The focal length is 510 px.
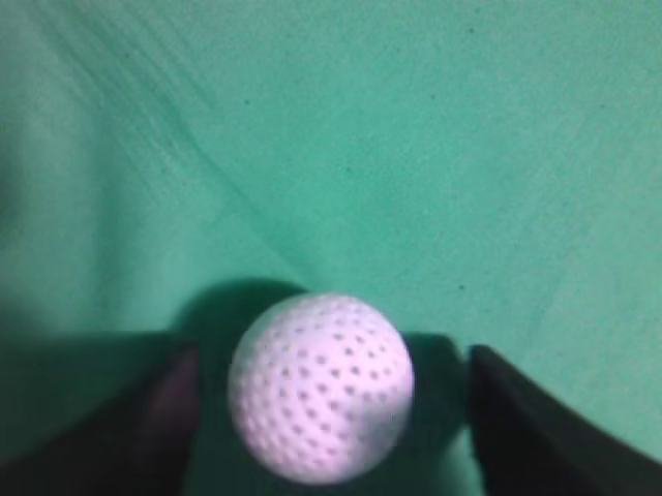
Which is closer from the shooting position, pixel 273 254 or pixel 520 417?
pixel 520 417

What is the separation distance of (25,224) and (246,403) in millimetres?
80

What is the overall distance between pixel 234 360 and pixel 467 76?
0.093 meters

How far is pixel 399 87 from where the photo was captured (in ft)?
0.443

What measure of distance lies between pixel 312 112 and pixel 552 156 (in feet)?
0.210

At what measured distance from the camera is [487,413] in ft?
0.282

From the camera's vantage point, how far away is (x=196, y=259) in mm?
133

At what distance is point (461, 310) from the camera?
0.133 m

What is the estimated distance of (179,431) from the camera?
0.251 feet

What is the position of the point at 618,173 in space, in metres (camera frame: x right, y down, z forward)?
(0.075, -0.015, 0.134)

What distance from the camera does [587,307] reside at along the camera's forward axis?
0.133m

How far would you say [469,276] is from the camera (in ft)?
0.436

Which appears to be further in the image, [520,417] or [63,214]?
[63,214]

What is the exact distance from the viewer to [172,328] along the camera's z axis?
5.19 inches

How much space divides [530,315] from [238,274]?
7.7cm

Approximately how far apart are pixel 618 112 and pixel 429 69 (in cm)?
5.1

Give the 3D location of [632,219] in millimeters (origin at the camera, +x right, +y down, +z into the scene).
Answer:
(78, -3, 134)

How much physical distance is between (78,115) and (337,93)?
6.9 cm

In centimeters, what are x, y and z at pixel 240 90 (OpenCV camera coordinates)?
(-2.4, -3.7, 13.4)

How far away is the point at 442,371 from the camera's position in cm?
10.4

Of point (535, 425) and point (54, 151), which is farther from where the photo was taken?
point (54, 151)
